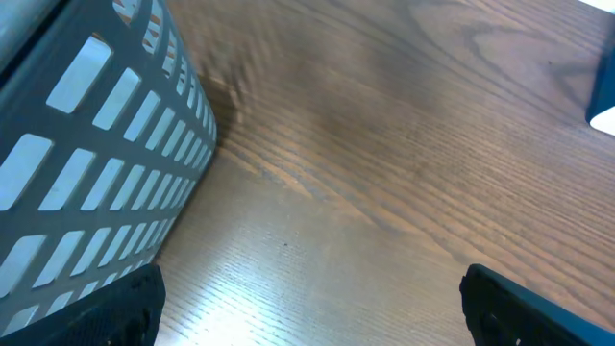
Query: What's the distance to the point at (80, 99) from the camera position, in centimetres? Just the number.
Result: 10.4
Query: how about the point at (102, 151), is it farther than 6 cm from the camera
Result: yes
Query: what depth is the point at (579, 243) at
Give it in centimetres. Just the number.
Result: 33.4
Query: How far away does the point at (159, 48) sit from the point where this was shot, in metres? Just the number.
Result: 0.137
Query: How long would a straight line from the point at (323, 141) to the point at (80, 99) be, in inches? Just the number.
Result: 10.1
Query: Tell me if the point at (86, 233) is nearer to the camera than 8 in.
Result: yes
